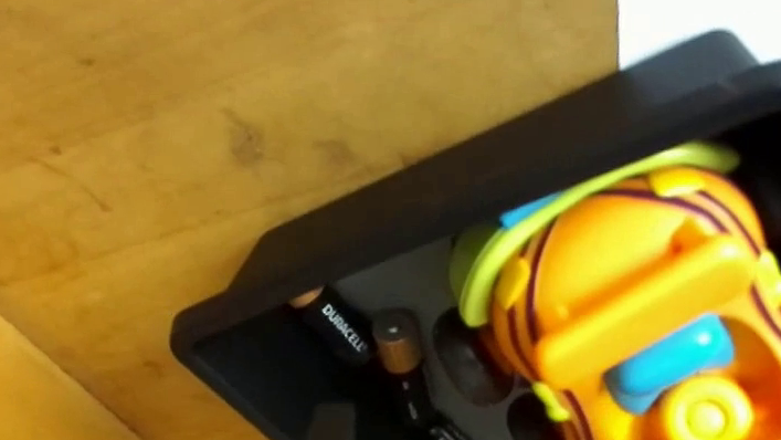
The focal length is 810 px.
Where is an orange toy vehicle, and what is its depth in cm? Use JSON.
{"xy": [623, 292], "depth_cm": 16.9}
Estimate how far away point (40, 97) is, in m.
0.222
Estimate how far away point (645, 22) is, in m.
0.193
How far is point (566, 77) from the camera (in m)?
0.205
